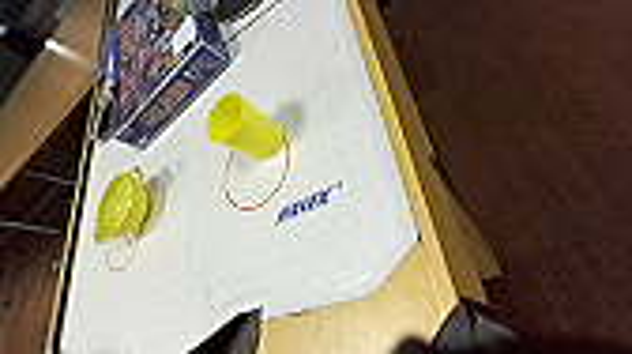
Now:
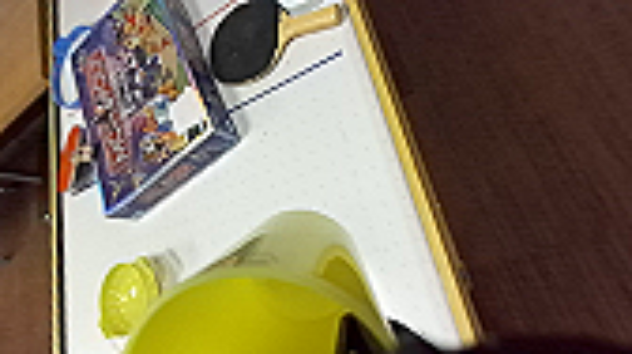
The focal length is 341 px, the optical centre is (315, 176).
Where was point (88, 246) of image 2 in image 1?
[104, 184]
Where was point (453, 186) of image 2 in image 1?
[480, 172]
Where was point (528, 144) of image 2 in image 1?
[562, 122]
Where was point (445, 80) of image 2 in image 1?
[470, 70]
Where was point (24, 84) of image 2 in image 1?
[86, 74]
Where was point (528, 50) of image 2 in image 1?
[556, 30]
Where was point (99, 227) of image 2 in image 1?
[115, 166]
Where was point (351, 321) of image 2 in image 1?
on the gripper
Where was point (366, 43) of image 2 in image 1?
out of view
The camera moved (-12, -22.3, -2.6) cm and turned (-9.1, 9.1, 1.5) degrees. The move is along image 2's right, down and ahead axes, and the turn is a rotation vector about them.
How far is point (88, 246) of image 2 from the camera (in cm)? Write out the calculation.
In image 1: (104, 184)
Lens distortion: small
Corrected for the turn = (104, 184) rotated by (9.1, -9.1, -1.5) degrees = (17, 134)
Parallax in y = 134 - 246 = -112 px
Pixels from centre = 134 - 176 = -42 px
Depth = (focal length * move down - pixels from centre * move ahead) / parallax = (341 * (-22.3) - (-42) * (-2.6)) / (-112) = (-7604.3 - 109.2) / (-112) = -7713.5 / (-112) = 68.9 cm
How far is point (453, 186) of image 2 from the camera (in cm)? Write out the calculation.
In image 1: (480, 172)
Lens distortion: small
Corrected for the turn = (480, 172) rotated by (9.1, -9.1, -1.5) degrees = (418, 116)
Parallax in y = 116 - 186 = -70 px
Pixels from centre = 116 - 176 = -60 px
Depth = (focal length * move down - pixels from centre * move ahead) / parallax = (341 * (-22.3) - (-60) * (-2.6)) / (-70) = (-7604.3 - 156) / (-70) = -7760.3 / (-70) = 110.9 cm
